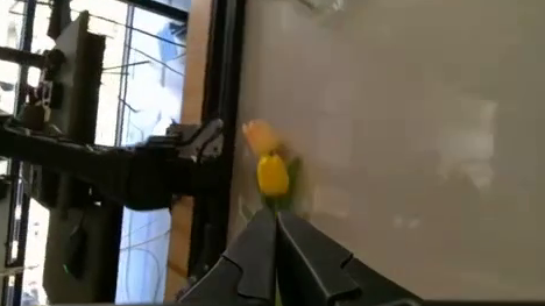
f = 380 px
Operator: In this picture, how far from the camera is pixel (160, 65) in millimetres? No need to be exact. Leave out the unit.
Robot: 2904
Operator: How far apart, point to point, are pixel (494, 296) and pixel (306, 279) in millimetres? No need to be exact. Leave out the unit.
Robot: 263
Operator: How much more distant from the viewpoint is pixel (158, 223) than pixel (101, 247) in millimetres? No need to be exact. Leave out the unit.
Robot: 1726
